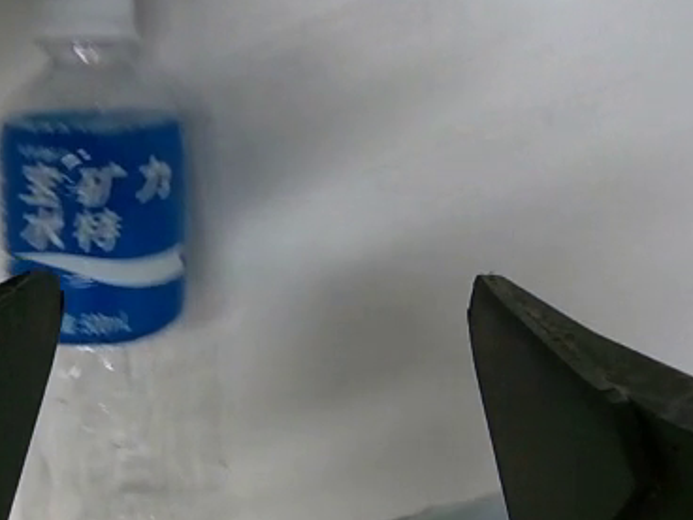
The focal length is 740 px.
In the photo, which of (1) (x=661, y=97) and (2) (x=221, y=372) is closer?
(1) (x=661, y=97)

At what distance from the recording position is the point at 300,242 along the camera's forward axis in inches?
10.75

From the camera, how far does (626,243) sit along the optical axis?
263mm

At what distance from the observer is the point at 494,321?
135 millimetres

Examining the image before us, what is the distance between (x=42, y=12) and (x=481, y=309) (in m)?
0.200

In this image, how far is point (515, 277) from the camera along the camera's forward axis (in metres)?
0.270

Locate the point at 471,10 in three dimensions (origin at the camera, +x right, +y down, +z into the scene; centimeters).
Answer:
(4.1, -8.2, 24.2)

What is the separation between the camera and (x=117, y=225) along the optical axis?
0.218 m

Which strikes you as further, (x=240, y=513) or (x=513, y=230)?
(x=240, y=513)

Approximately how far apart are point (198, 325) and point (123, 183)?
0.084 m

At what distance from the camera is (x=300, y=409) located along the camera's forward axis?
29.6 cm

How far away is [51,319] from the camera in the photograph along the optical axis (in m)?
0.147

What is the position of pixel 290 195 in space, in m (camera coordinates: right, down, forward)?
(-0.020, -0.024, 0.267)

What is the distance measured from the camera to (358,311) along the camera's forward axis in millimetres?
279

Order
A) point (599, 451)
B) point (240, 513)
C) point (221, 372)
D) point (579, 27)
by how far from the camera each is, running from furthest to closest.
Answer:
point (240, 513)
point (221, 372)
point (579, 27)
point (599, 451)

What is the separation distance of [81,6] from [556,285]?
18.9 centimetres

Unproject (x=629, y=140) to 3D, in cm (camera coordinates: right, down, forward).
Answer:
(9.4, -4.0, 25.1)

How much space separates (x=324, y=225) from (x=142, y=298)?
7.5 cm

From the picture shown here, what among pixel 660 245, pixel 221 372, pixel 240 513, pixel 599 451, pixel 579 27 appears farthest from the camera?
pixel 240 513

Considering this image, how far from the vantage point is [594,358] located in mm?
101

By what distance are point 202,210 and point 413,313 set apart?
0.087m
